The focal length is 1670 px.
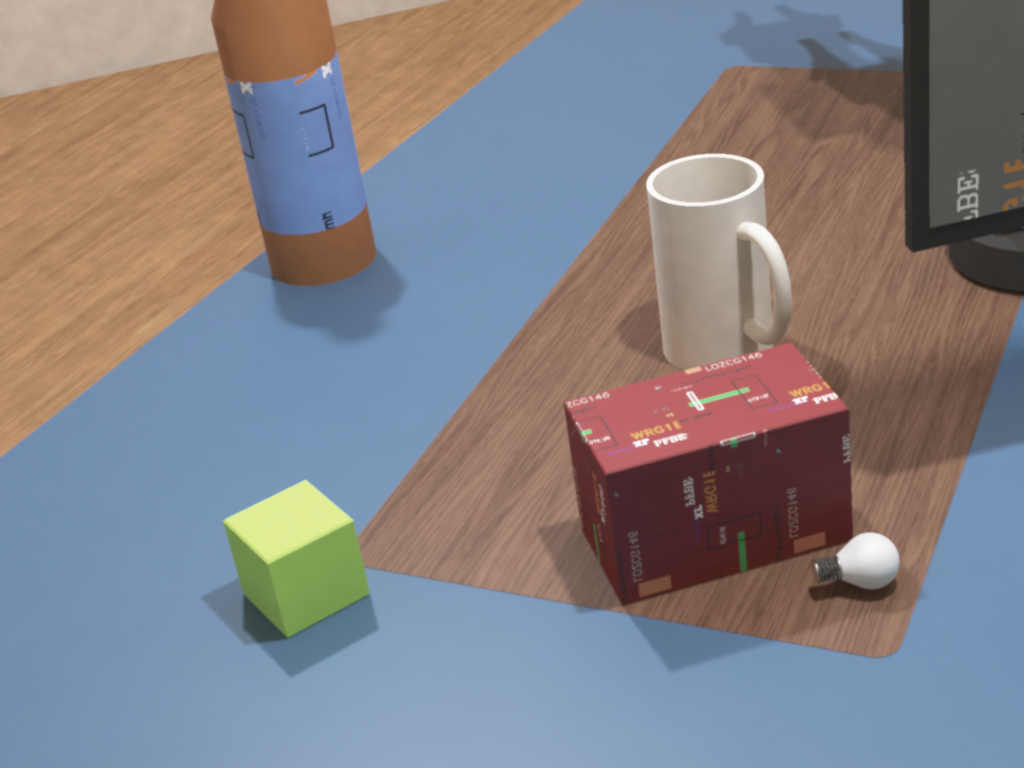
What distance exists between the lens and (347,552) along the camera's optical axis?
83.3cm

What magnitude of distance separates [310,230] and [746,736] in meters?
0.530

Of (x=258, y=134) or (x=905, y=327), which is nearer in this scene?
(x=905, y=327)

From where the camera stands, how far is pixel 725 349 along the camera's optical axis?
0.976 m

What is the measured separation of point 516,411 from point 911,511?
24.4 cm

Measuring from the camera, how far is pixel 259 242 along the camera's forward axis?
3393 mm

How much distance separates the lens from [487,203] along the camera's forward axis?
1225 mm

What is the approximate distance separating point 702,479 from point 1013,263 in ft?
1.054

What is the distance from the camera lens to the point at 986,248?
1.011 m

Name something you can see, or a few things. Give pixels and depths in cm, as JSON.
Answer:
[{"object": "box", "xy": [711, 471], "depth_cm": 79.2}, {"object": "mug", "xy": [715, 261], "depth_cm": 94.5}]

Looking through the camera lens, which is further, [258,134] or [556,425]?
[258,134]

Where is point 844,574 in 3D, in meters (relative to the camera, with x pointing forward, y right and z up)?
(0.795, 0.158, -0.091)

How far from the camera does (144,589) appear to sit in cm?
88.3

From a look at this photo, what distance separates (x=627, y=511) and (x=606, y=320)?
285 mm

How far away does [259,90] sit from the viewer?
3.533 feet

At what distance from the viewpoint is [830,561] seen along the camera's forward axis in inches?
31.43

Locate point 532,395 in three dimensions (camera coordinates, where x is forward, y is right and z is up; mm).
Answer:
(993, 12, -7)

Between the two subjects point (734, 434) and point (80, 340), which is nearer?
point (734, 434)
